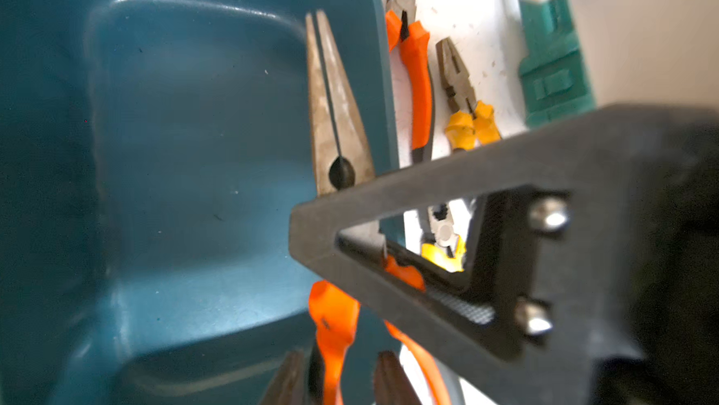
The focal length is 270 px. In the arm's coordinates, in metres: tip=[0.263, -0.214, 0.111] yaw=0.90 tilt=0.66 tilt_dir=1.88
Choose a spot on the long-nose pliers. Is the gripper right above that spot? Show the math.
Long-nose pliers: at (334, 114)
Spot straight below the gripper: (285, 299)
Offset right in the picture ≈ -0.008 m (measured in the arm's xy plane; from this camera angle, the point appears right of the landing spot)
Offset up in the picture ≈ 0.076 m
Picture right, in the arm's axes = (cos(yaw), sin(yaw)) = (cos(0.90), sin(0.90)) = (0.622, 0.783)
Picture up, in the arm's axes = (-sin(yaw), cos(yaw)) = (-0.783, 0.622)
Move = offset right × picture right + offset up × picture up = -0.008 × (0.622, 0.783) + 0.076 × (-0.783, 0.622) = (-0.064, 0.041) m
Goal = tip + move = (0.263, -0.214) + (-0.064, 0.041) = (0.199, -0.173) m
Length of the move = √((-0.064)² + 0.041²) = 0.076 m
Lined up (within 0.02 m)? 0.076 ≥ 0.02, so no
